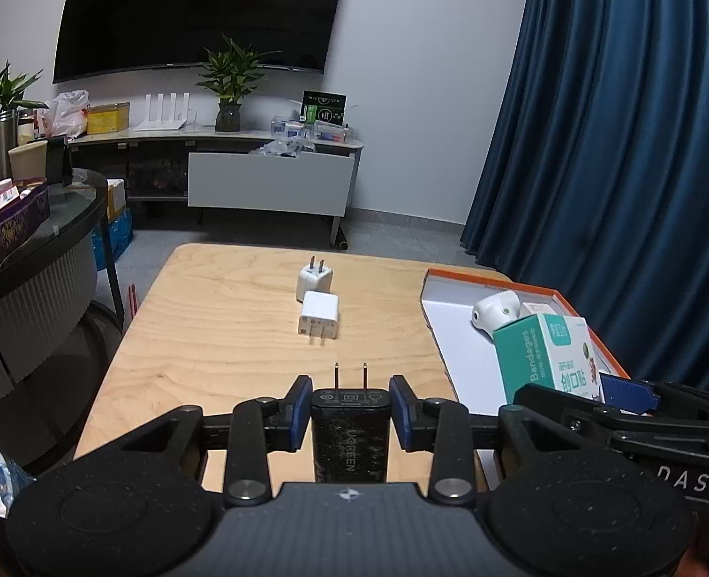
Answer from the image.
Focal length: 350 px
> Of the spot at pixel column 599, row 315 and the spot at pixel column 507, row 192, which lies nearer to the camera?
the spot at pixel column 599, row 315
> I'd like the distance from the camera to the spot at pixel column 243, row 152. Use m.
about 1.033 meters
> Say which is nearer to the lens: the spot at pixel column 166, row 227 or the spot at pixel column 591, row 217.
the spot at pixel column 591, row 217
